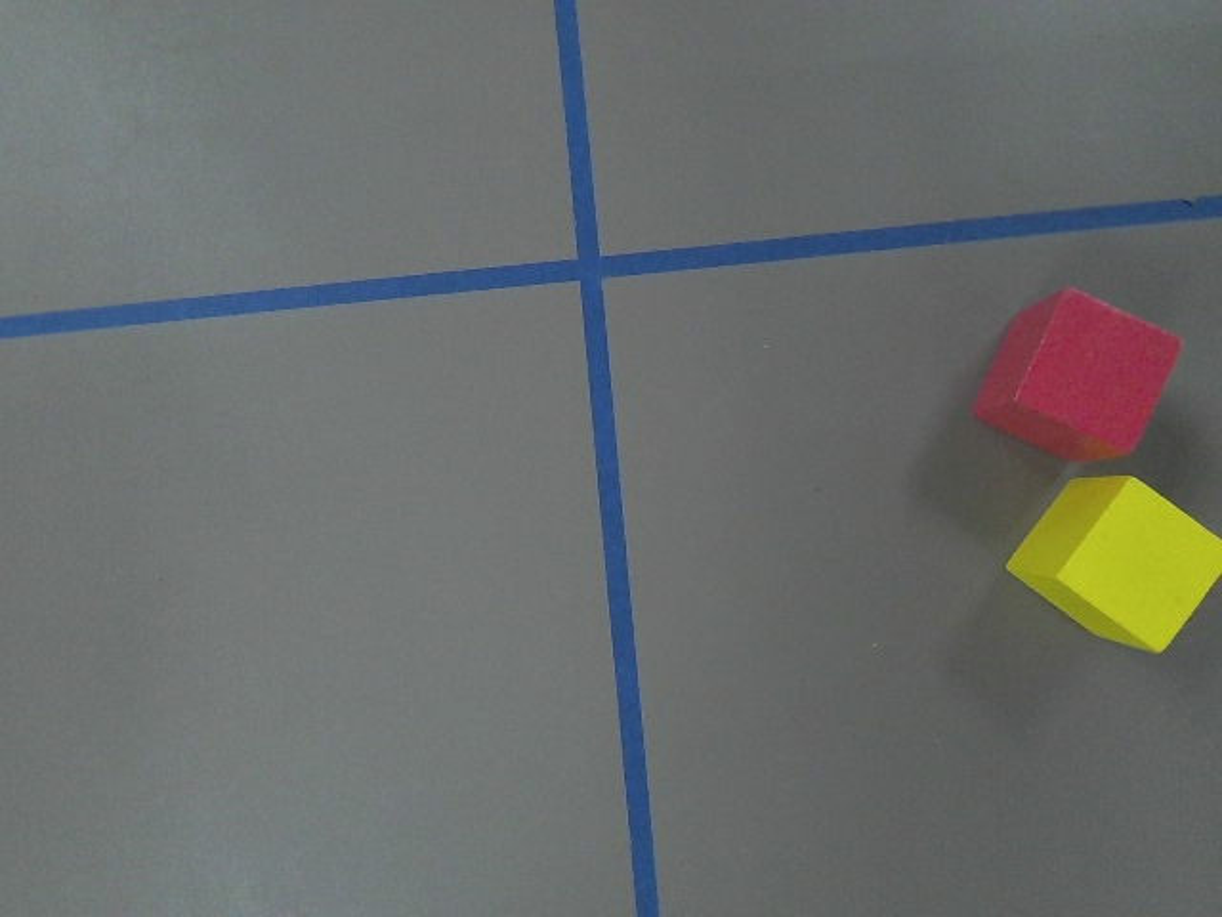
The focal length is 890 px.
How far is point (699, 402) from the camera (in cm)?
39.4
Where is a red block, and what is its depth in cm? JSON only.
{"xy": [1079, 371], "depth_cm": 33.9}
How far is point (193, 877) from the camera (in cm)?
39.5
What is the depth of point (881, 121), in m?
0.395
